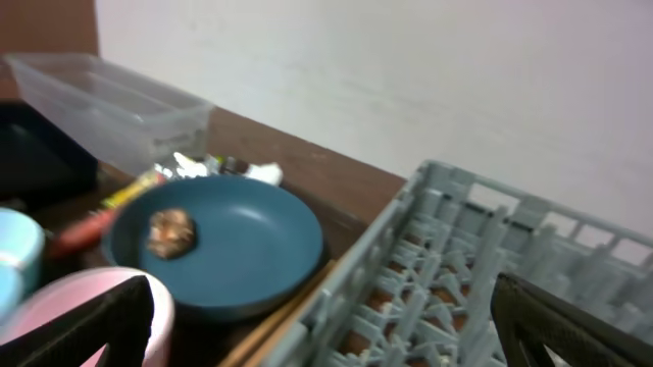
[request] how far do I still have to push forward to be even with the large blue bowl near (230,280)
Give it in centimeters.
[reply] 18.6 cm
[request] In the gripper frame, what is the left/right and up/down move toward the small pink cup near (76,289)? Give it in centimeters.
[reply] Left 14.9 cm; down 6.9 cm
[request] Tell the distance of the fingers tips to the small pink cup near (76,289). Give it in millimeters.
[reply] 182 mm
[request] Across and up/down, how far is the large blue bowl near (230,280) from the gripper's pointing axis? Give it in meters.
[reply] Left 0.094 m; down 0.156 m
